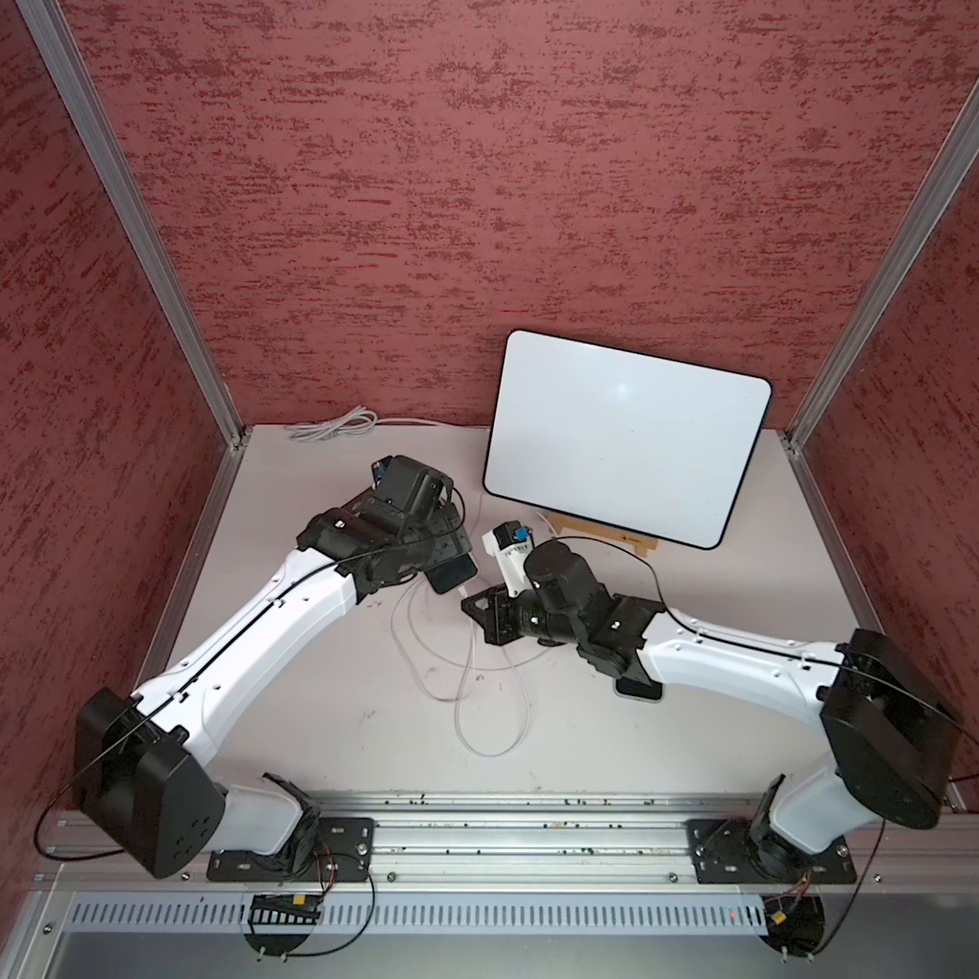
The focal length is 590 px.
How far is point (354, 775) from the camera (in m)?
0.818
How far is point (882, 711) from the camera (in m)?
0.487
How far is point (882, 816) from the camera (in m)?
0.472
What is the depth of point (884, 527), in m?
1.004
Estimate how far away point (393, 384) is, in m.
1.185
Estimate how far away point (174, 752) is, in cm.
39.7
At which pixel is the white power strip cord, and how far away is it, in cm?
(359, 417), 121.2 cm
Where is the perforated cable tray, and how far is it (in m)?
(201, 914), 0.709 m
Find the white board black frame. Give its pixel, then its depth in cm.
(638, 442), 91.8 cm
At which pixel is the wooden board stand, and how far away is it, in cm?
(641, 546), 102.2 cm
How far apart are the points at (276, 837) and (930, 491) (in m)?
1.008
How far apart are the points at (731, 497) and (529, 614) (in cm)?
44.1
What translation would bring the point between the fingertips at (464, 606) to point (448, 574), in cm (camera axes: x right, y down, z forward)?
-2.2, -4.5, -0.5
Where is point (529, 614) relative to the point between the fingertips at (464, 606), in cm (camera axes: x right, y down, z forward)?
8.3, -1.2, -10.6
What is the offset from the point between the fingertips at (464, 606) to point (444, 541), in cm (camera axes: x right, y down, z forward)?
-2.0, -10.0, -10.1
